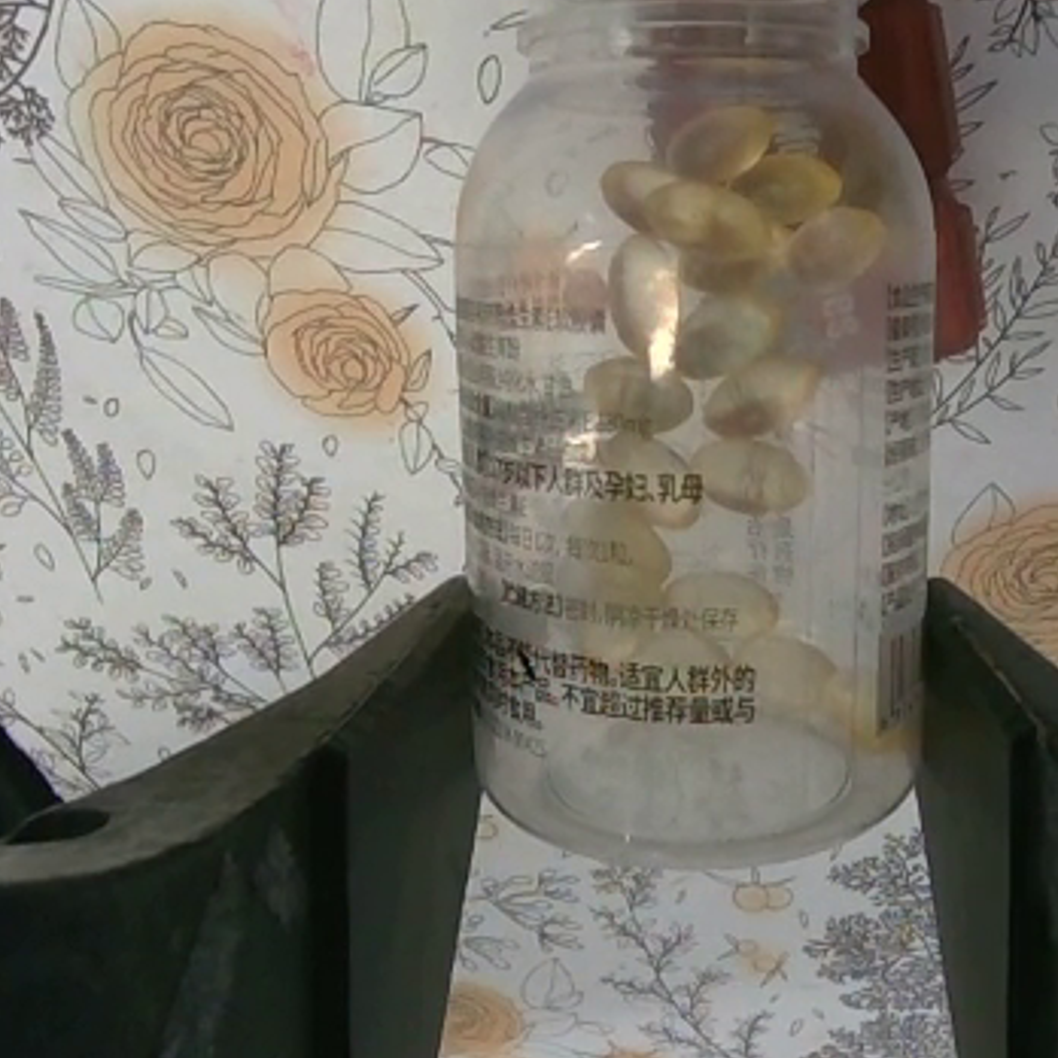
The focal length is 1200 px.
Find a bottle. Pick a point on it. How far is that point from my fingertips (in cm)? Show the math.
Where the fingertips would meet: pixel (690, 581), depth ≈ 14.9 cm
Bottle: pixel (697, 244), depth ≈ 10.6 cm
Forward = object depth - fingertip depth = 10.6 - 14.9 = -4.3 cm
Right of the fingertips ≈ 0.1 cm
Down from the fingertips ≈ -3.5 cm
Total distance = √(forward² + right² + down²) = √((-4.3)² + 0.1² + (-3.5)²) = 5.5 cm
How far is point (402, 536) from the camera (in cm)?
23.5
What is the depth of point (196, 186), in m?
0.193
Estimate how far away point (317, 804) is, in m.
0.077
